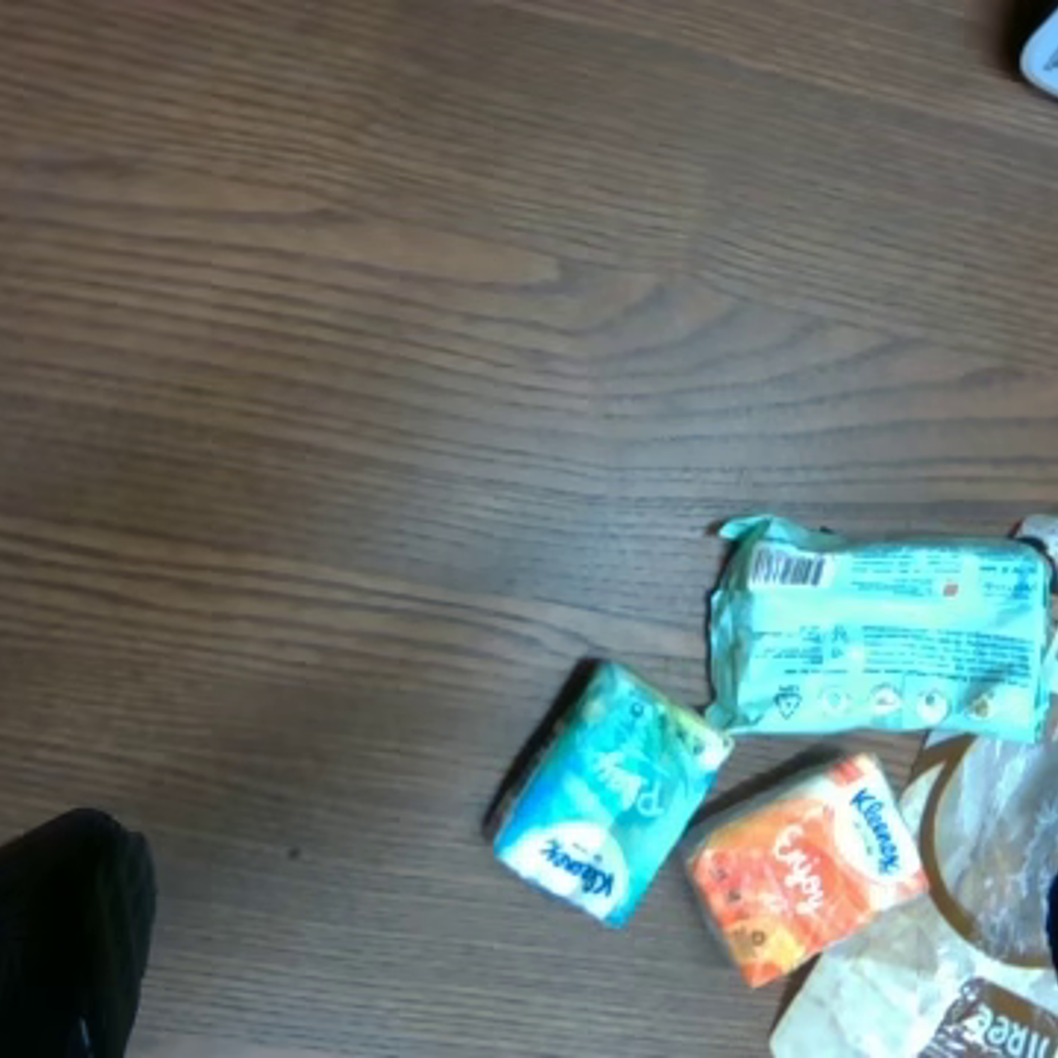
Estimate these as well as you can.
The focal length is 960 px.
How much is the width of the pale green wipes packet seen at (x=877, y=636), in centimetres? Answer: 6.4 centimetres
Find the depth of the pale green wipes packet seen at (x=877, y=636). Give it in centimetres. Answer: 33.1 centimetres
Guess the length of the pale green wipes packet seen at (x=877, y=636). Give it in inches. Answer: 4.6 inches
